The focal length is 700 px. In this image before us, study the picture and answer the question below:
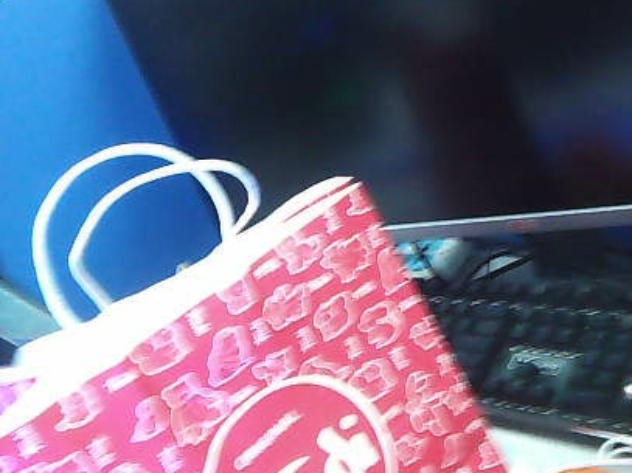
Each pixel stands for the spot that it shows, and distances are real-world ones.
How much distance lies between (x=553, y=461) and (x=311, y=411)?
0.234 metres

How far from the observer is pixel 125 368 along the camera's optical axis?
0.319 meters

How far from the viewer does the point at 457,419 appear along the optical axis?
0.422m

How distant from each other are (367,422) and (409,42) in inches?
10.60

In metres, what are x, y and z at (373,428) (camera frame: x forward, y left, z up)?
(0.394, -0.032, -0.107)

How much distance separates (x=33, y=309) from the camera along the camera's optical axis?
41.2 centimetres

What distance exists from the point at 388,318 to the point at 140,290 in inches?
24.21

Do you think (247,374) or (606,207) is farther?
(606,207)

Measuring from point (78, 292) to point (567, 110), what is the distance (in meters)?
0.624

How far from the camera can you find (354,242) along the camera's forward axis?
38.0 centimetres

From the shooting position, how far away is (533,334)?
596mm

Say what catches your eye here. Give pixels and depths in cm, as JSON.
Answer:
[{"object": "dark monitor", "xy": [454, 30], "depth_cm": 48.4}, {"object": "keyboard", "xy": [578, 346], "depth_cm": 56.5}]

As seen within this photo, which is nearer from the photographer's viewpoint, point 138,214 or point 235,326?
point 235,326

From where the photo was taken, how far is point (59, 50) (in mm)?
848

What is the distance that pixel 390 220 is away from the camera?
608 millimetres

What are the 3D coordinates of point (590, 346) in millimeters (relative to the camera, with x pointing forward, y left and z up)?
(559, -215, -86)

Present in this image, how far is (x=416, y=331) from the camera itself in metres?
0.405

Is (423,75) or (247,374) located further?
(423,75)
